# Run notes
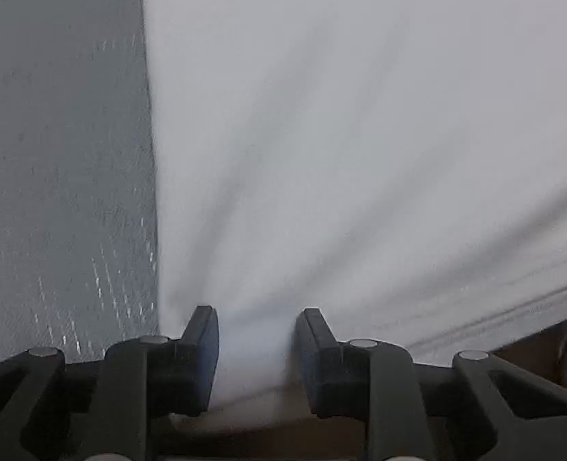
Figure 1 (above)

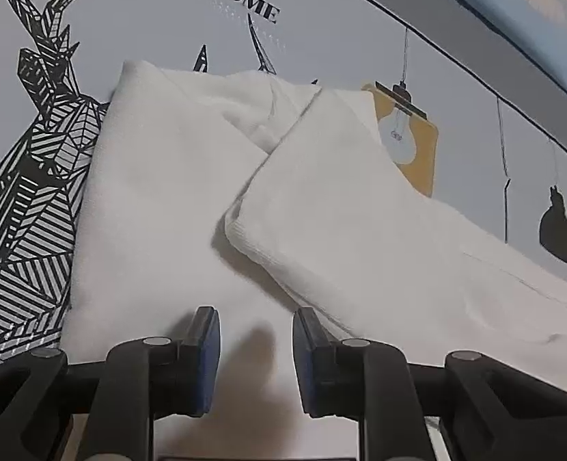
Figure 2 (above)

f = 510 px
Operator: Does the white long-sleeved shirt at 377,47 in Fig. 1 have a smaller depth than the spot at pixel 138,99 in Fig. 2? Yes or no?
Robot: Yes.
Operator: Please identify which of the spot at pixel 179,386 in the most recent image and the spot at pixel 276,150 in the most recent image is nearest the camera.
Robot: spot at pixel 179,386 in the most recent image
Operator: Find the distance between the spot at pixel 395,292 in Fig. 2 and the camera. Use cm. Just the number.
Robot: 21.7
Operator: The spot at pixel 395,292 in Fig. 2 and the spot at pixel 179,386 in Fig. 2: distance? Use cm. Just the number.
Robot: 13.5
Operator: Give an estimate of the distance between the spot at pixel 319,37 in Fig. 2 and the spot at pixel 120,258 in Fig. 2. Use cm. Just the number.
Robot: 18.6
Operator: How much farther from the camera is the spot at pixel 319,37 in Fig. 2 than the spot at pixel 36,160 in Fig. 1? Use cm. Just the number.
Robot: 15.2
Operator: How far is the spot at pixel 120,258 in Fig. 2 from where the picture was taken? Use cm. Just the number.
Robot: 17.4
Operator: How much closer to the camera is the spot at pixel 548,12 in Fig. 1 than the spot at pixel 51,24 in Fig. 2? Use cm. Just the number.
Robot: 3.8
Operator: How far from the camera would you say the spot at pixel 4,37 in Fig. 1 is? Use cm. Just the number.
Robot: 14.2
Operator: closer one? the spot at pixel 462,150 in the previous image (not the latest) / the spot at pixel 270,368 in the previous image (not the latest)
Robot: spot at pixel 270,368 in the previous image (not the latest)
